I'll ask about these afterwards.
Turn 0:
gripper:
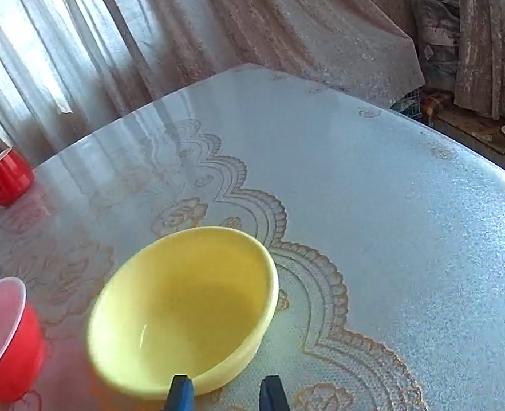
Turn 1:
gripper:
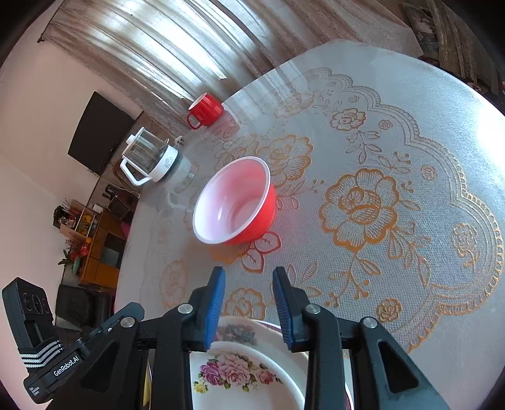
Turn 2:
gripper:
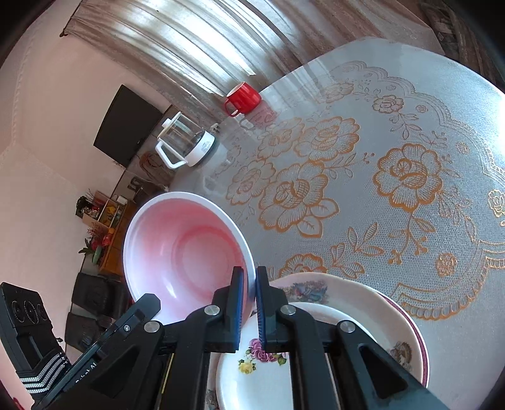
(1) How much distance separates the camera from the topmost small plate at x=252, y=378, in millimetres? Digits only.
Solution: 139
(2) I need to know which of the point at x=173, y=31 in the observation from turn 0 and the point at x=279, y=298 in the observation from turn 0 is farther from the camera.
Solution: point at x=173, y=31 in the observation from turn 0
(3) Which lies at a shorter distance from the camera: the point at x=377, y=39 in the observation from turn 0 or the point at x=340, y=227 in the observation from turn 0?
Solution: point at x=340, y=227 in the observation from turn 0
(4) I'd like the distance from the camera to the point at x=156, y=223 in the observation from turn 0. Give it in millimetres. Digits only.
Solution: 323
